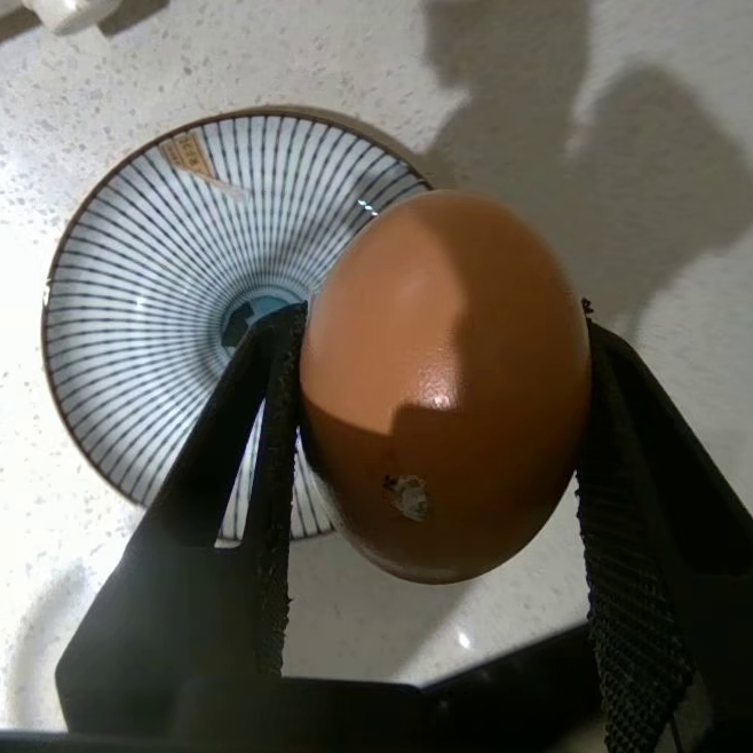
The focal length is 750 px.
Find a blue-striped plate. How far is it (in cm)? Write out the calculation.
Location: (168, 294)
Edge pixels: (61, 414), (323, 119)
Size in the image = √((323 − 61)² + (414 − 119)²) = 395 px
Physical size ≈ 15.6 cm
Distance = focal length × physical size ÷ size in the image = 750 × 15.6 ÷ 395 = 29.6 cm
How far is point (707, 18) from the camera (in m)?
0.304
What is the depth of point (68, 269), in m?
0.288
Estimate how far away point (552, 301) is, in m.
0.106
